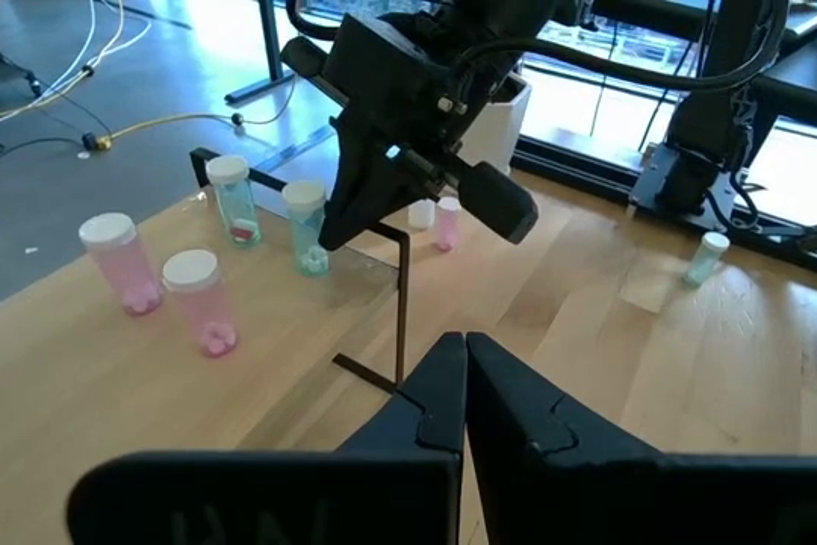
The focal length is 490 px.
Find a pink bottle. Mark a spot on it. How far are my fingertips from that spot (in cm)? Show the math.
Where the fingertips would meet: pixel (462, 363), depth ≈ 11.0 cm
Pink bottle: pixel (108, 232), depth ≈ 27.2 cm
Forward = object depth − fingertip depth = 27.2 − 11.0 = 16.2 cm
Right of the fingertips ≈ -18.3 cm
Down from the fingertips ≈ -4.4 cm
Total distance = √(forward² + right² + down²) = √(16.2² + (-18.3)² + (-4.4)²) = 24.8 cm
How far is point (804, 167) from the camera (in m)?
0.98
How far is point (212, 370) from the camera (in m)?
0.28
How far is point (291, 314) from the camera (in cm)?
31.4
